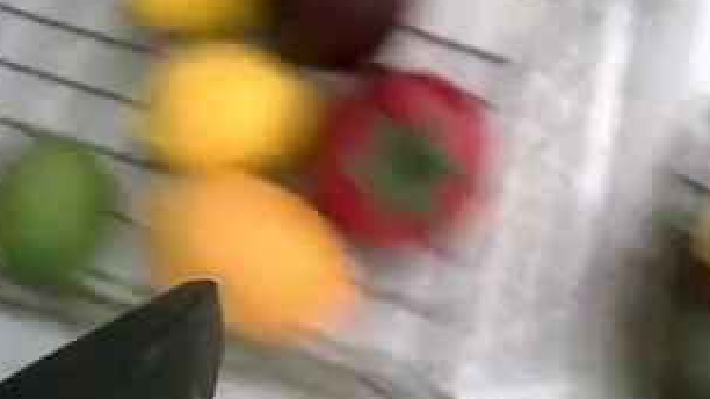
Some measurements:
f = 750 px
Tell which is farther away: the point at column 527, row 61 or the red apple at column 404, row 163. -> point at column 527, row 61
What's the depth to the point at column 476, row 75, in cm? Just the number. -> 34.4
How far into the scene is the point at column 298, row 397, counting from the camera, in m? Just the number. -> 0.288
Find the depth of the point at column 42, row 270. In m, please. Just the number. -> 0.265
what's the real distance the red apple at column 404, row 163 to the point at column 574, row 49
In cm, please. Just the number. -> 14.1
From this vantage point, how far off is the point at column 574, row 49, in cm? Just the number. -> 35.4
